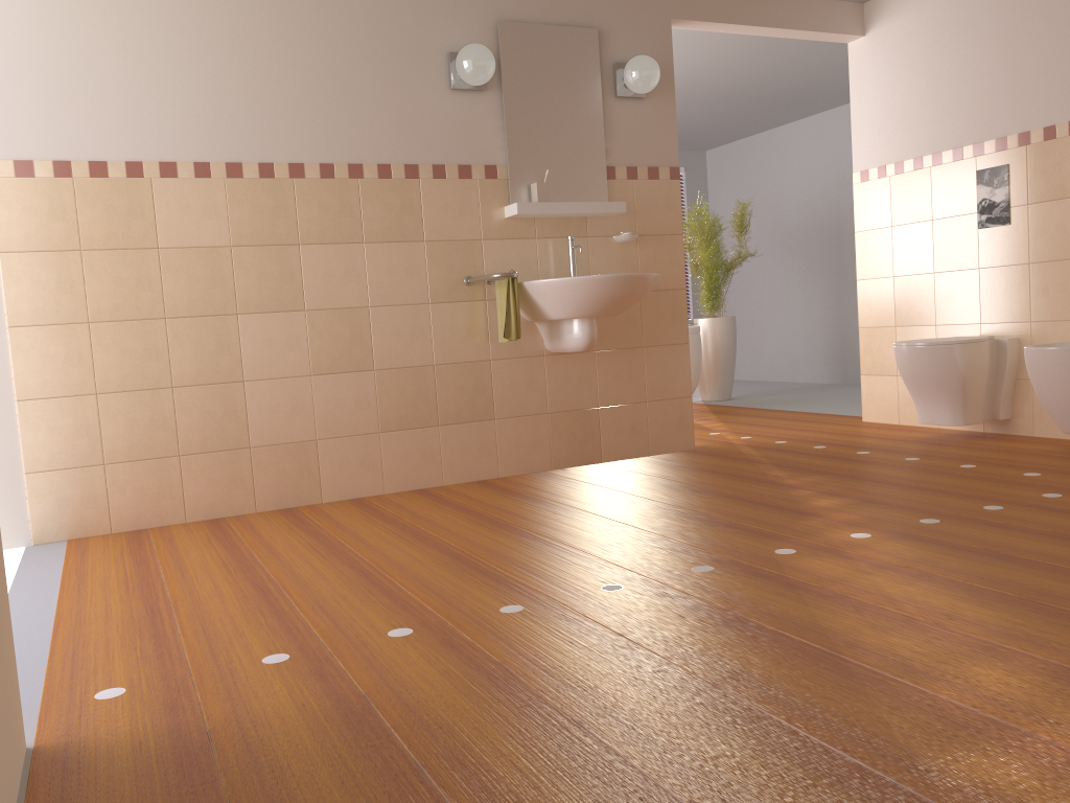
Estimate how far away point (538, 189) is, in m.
4.101
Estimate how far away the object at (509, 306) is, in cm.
398.9
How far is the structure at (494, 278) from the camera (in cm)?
395.8
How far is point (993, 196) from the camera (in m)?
4.375
